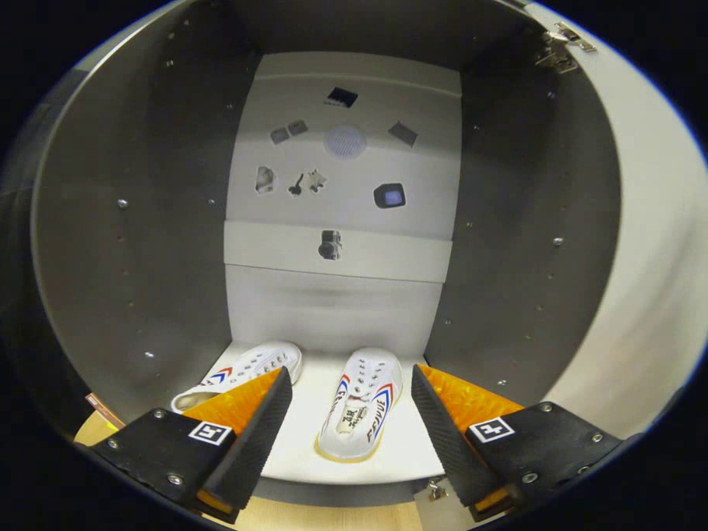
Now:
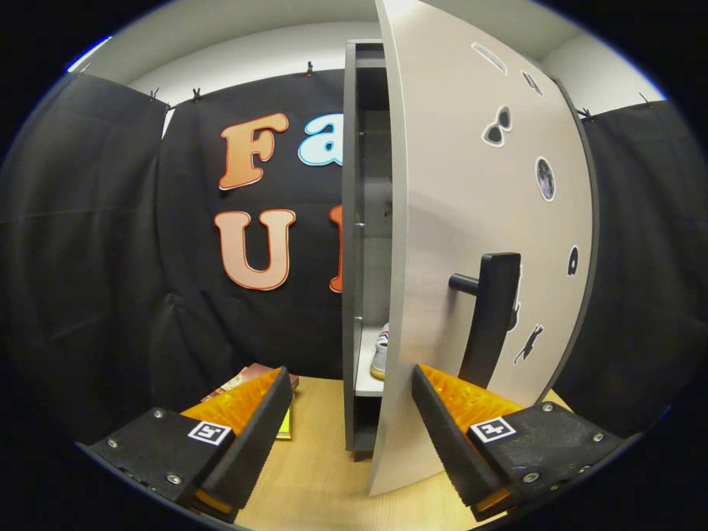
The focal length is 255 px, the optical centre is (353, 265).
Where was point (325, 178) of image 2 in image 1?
hidden
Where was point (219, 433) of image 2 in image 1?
on the gripper
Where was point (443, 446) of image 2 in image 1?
on the gripper
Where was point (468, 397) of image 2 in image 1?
on the gripper
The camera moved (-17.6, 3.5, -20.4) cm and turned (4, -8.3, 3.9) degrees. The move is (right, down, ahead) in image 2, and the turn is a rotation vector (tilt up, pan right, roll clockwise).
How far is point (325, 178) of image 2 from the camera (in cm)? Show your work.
Same point in image 1: hidden, so can't triangulate
Depth by eye ≈ 71.0 cm
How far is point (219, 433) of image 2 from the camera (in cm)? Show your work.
Same point in image 1: it moves with the camera, so can't triangulate
Depth by eye ≈ 6.1 cm
